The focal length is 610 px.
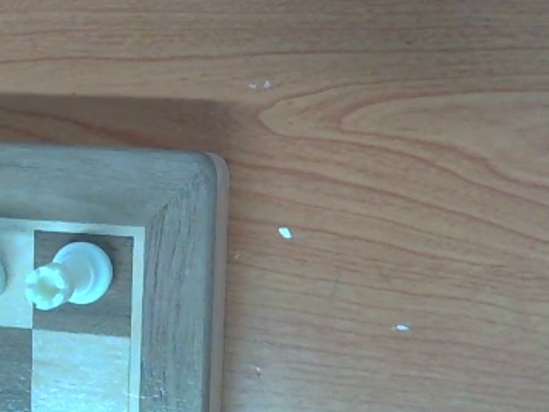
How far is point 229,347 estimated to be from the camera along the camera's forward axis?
199mm

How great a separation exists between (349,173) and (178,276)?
63mm

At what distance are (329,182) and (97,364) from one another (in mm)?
90

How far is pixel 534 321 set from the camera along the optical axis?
0.191 m

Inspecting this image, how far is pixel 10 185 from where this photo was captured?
0.176 m

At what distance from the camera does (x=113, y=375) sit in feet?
0.582

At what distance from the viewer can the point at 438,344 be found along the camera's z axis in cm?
19.4

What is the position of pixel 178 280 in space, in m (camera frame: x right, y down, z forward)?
(-0.028, 0.021, 0.174)

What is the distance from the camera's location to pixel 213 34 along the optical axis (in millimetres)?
193

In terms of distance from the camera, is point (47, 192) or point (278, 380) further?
point (278, 380)

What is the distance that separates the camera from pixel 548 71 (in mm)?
185

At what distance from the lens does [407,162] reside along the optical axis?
0.625 feet

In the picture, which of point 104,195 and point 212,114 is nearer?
point 104,195

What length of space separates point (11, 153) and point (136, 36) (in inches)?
2.17

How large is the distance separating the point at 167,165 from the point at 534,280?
0.386 ft

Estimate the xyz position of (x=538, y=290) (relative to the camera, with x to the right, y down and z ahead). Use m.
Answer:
(0.082, 0.026, 0.190)

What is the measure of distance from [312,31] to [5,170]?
4.04 inches

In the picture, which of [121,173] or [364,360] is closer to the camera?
[121,173]

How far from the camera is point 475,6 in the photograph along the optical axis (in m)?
0.185

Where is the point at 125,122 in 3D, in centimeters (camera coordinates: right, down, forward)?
(-4.9, -2.7, 19.7)
